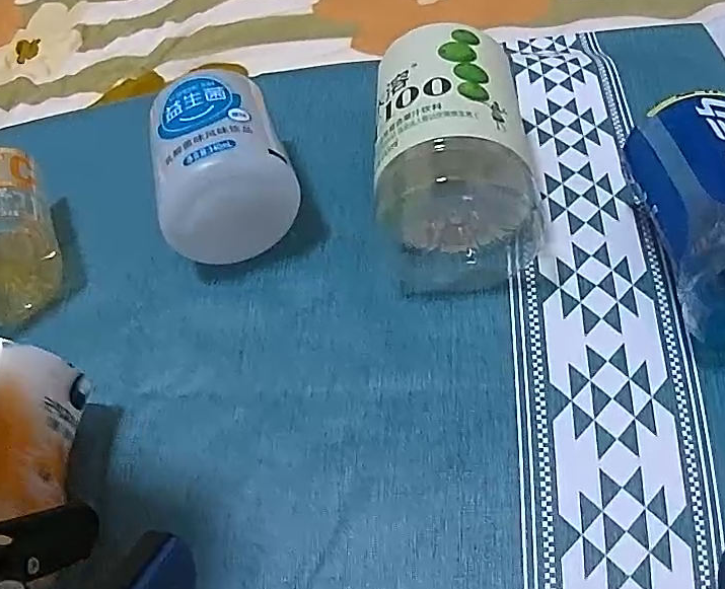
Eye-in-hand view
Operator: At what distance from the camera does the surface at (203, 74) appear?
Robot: approx. 26.9 centimeters
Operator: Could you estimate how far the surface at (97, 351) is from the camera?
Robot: approx. 26.8 centimeters
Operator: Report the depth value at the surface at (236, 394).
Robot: approx. 24.0 centimeters
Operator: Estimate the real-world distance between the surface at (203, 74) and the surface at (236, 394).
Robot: approx. 14.5 centimeters
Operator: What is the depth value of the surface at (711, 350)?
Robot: approx. 21.2 centimeters
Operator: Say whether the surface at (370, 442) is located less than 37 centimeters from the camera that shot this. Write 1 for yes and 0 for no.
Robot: 1
